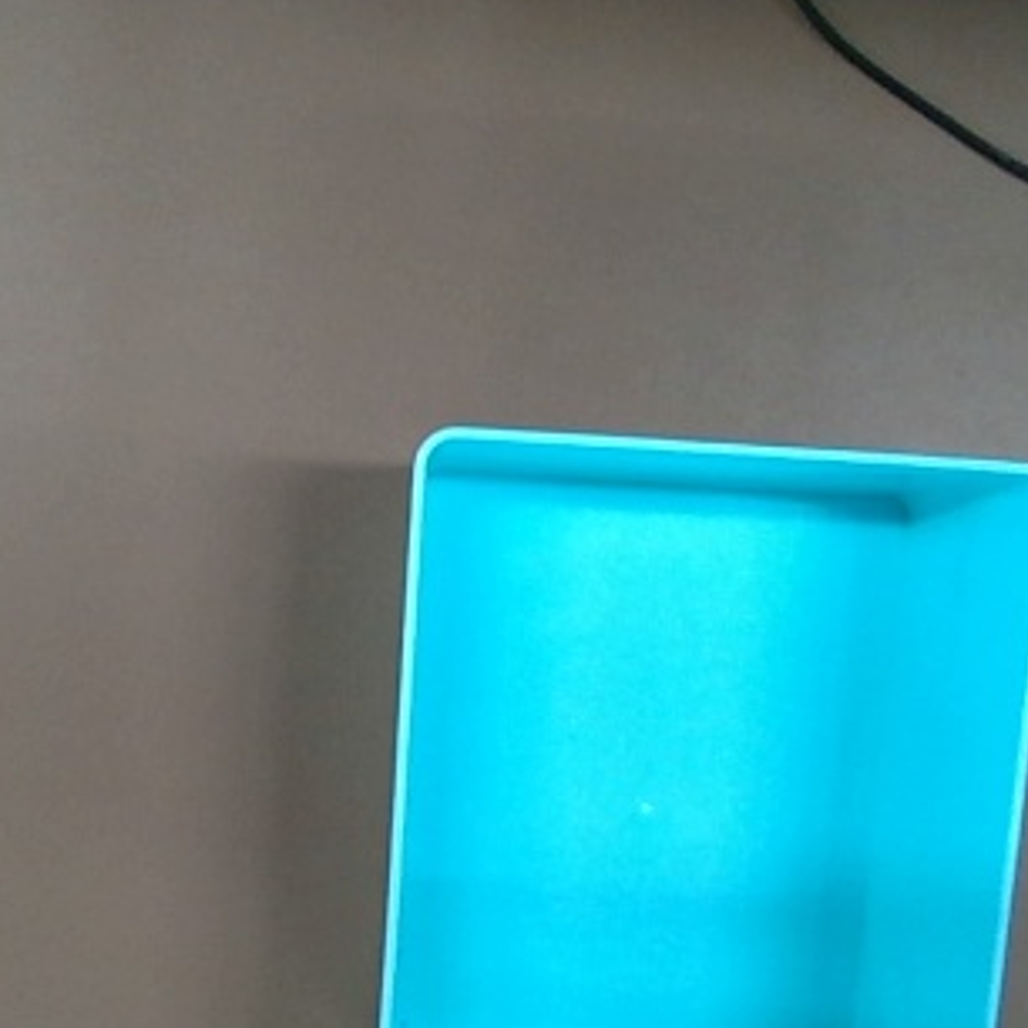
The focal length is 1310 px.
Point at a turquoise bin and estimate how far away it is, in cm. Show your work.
Position in the image: (720, 680)
Edge pixels: (394, 837), (1011, 876)
Span in the image = √((1011 - 394)² + (876 - 837)²) = 618 px
Actual span ≈ 25.1 cm
Distance from the camera = focal length × actual span / span in the image = 1310 × 25.1 / 618 = 53.2 cm
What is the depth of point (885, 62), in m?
0.56
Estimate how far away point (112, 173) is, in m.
0.55
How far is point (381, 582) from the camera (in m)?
0.58
